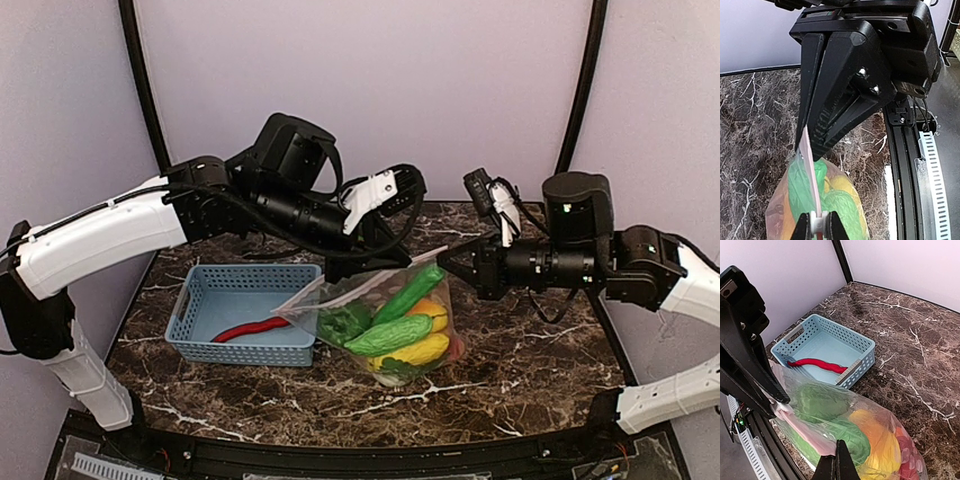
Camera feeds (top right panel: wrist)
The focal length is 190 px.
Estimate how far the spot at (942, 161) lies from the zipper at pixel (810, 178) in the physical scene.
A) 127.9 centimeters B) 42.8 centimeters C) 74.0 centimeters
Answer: B
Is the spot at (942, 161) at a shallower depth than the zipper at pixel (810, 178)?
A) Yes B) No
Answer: B
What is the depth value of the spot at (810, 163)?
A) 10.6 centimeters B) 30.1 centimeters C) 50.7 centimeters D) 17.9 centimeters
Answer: A
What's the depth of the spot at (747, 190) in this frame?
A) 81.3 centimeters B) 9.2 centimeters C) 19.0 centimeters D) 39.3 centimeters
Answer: D
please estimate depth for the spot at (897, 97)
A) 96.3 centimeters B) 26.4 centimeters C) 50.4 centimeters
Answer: C
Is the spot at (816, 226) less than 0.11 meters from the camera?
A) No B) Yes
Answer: B
